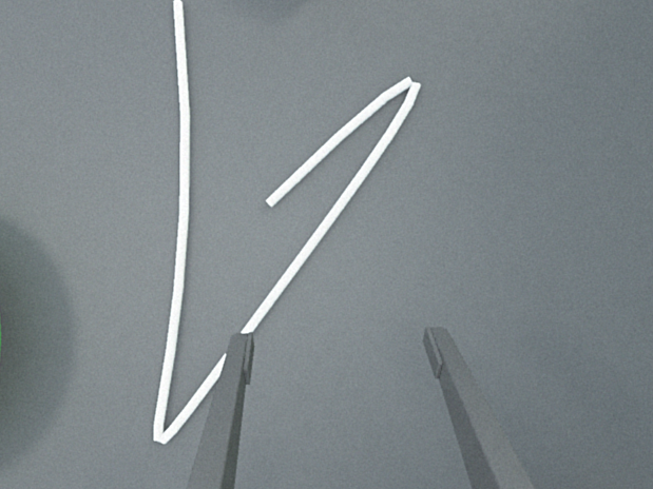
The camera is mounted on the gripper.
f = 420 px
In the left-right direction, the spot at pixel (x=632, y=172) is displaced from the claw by 0.160 metres to the right.
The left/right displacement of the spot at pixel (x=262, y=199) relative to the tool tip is 0.035 metres to the left.
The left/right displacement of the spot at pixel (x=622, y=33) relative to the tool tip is 0.159 metres to the right.
